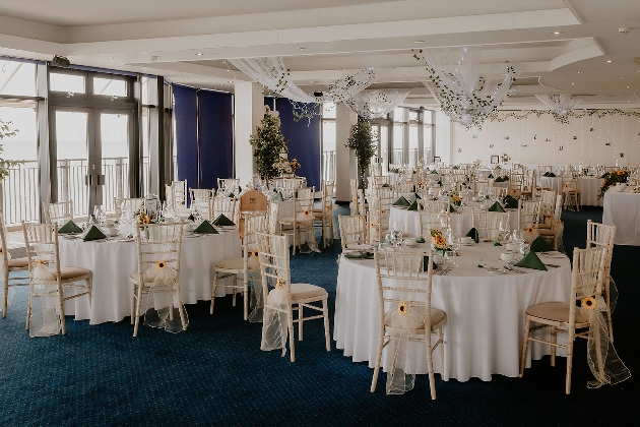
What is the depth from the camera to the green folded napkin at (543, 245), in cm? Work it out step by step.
Opposite edges: (530, 248), (554, 249)
Physical span across the line of sight ≈ 20.8 cm
Span in pixels = √((554 - 530)² + (249 - 248)²) = 24 px
Focal length ≈ 640 px
Depth = focal length · physical span / span in pixels = 640 · 20.8 / 24 = 554.7 cm
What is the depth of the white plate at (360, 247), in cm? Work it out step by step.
Opposite edges: (346, 247), (372, 247)
Physical span across the line of sight ≈ 23.7 cm
Span in pixels = 372 - 346 = 26 px
Depth = focal length · physical span / span in pixels = 640 · 23.7 / 26 = 583.4 cm
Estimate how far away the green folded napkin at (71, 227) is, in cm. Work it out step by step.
Opposite edges: (58, 232), (82, 230)
Physical span across the line of sight ≈ 26.5 cm
Span in pixels = √((82 - 58)² + (232 - 230)²) = 24 px
Depth = focal length · physical span / span in pixels = 640 · 26.5 / 24 = 706.7 cm
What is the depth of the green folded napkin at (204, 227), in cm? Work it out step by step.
Opposite edges: (193, 232), (218, 232)
Physical span across the line of sight ≈ 27.4 cm
Span in pixels = 218 - 193 = 25 px
Depth = focal length · physical span / span in pixels = 640 · 27.4 / 25 = 701.4 cm
